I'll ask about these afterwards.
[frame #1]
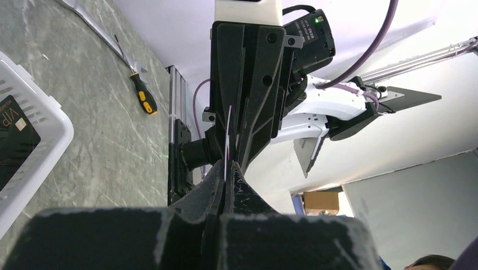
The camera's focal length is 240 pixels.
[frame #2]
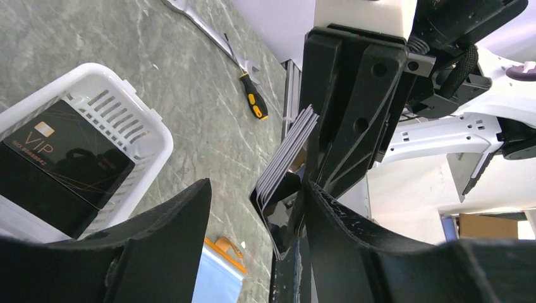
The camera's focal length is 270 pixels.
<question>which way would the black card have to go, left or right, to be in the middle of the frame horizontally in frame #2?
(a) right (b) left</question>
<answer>a</answer>
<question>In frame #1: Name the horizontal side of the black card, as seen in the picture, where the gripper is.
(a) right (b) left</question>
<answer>a</answer>
